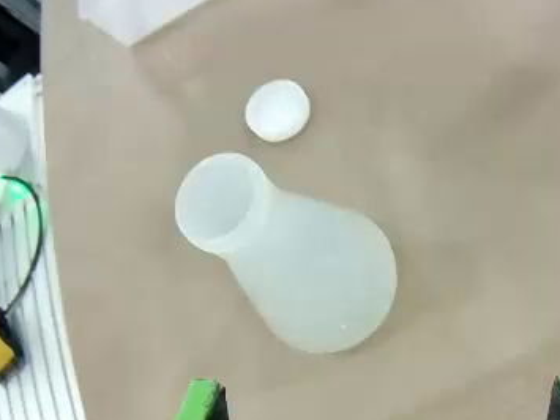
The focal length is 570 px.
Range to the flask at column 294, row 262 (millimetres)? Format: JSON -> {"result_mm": 293}
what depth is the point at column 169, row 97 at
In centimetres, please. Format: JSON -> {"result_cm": 54.5}
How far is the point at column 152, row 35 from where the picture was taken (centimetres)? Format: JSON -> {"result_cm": 59.2}
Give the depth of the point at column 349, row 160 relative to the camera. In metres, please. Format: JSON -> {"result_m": 0.440}
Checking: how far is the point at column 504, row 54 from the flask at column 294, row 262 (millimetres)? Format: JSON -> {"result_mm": 261}
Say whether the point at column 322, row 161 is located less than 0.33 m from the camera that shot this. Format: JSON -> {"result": false}
